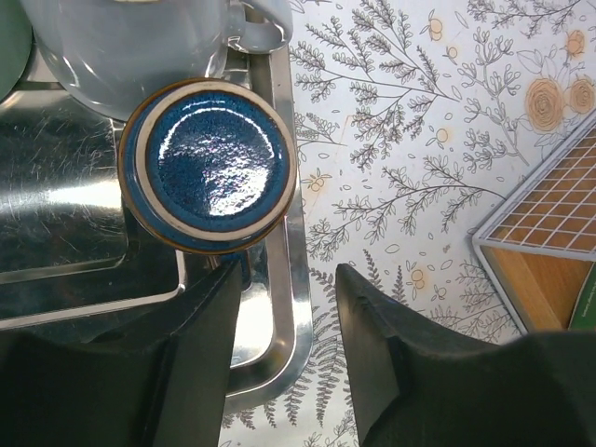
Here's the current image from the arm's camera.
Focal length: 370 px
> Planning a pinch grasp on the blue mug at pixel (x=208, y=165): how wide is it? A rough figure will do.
0.06 m
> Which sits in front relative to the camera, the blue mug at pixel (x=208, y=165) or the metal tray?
The blue mug
